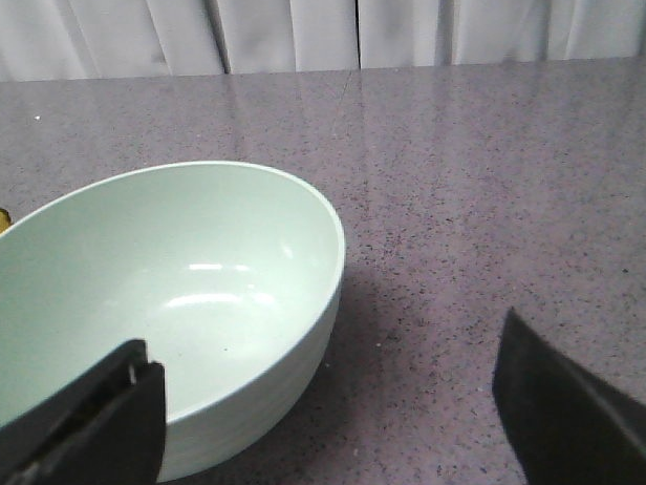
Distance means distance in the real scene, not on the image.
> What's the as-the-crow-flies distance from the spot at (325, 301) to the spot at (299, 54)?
579 mm
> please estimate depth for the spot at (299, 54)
721 mm
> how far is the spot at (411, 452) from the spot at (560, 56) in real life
591 mm
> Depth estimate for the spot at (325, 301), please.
221 mm
